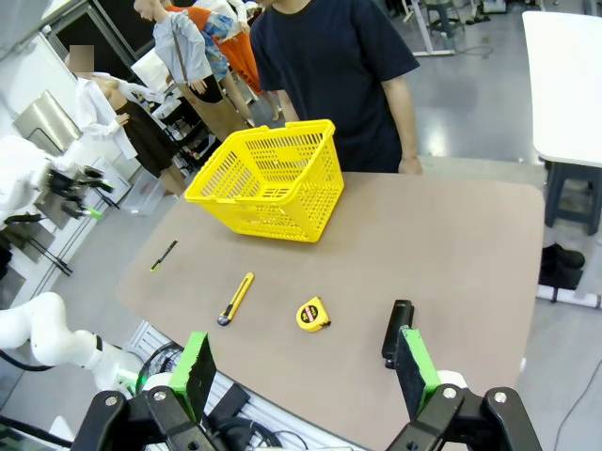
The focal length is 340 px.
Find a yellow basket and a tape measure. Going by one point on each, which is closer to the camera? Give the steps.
Yellow basket: at (273, 183), depth ≈ 100.6 cm
Tape measure: at (312, 318), depth ≈ 64.8 cm
Depths: 64.8 < 100.6
Answer: tape measure
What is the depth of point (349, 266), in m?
0.715
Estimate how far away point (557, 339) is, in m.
1.097
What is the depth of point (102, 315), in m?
2.541
